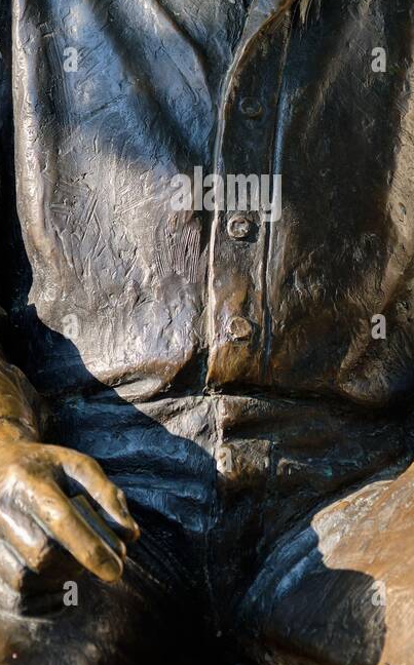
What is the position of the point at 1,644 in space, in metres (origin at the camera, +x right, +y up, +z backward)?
(-0.22, -0.34, -2.12)

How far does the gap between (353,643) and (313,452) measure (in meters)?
0.34

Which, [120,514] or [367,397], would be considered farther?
[367,397]

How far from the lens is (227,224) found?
2.47 m

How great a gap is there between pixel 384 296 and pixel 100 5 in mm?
547

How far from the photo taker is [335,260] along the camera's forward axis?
252 centimetres

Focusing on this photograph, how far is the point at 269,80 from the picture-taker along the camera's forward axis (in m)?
2.53

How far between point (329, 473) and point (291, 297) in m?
0.23

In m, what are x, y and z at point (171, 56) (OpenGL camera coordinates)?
(-0.05, 0.37, -2.55)

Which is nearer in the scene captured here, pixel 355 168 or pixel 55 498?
pixel 55 498

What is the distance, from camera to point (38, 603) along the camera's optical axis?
2.19m

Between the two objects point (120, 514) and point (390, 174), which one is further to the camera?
point (390, 174)

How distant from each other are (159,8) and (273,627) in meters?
0.83

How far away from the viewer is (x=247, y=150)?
8.19 feet

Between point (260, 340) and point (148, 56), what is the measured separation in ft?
1.36

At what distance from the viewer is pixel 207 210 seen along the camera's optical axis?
2.49 metres

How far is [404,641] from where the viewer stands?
2169 mm

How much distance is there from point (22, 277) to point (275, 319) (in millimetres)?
369

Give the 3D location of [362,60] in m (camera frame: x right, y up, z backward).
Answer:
(0.21, 0.37, -2.59)

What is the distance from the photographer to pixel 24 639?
2147 mm

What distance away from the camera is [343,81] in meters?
2.57
